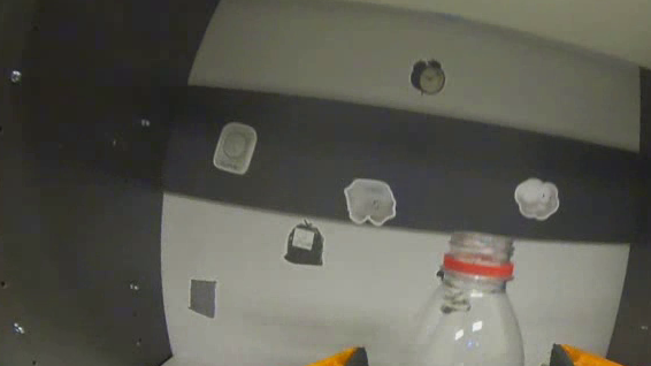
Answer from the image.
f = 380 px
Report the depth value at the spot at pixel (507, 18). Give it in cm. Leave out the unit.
28.6
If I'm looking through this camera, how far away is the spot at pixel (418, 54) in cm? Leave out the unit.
31.5
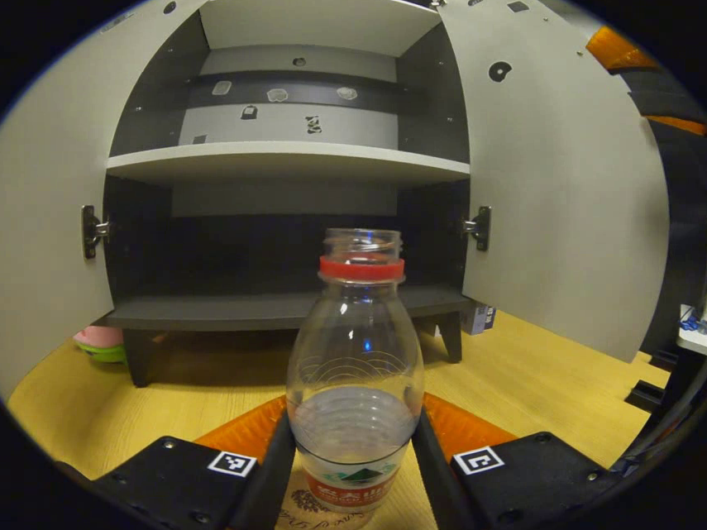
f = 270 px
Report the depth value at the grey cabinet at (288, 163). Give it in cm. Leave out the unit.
29.8
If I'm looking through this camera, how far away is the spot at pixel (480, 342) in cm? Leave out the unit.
49.2
